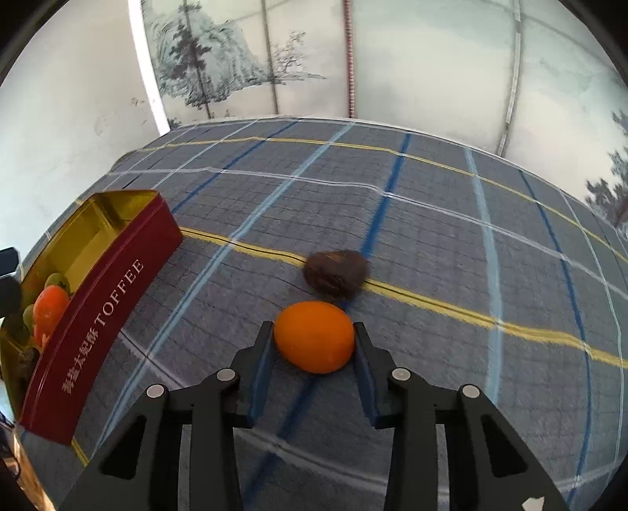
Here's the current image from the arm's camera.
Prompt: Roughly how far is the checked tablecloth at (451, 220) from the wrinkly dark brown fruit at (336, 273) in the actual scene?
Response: The distance is about 0.135 m.

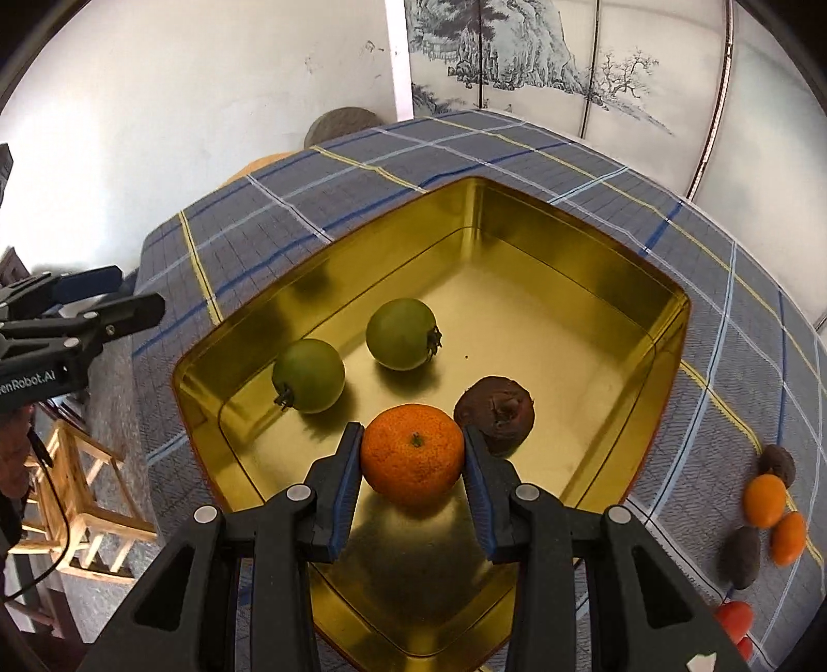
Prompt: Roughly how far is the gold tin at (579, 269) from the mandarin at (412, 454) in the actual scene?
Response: The distance is about 0.173 m.

